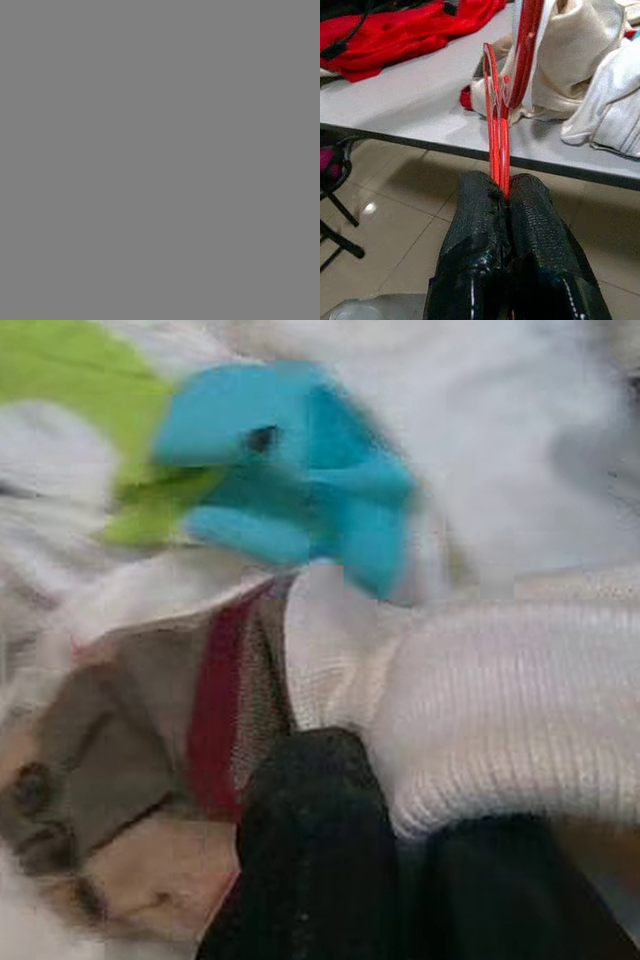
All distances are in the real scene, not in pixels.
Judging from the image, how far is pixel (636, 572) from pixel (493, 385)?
10.1 centimetres
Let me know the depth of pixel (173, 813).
14.6 centimetres
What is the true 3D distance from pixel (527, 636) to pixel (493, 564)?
10.8 centimetres
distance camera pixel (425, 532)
19.4 centimetres
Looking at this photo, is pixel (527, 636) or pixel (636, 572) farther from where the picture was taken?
Pixel (636, 572)
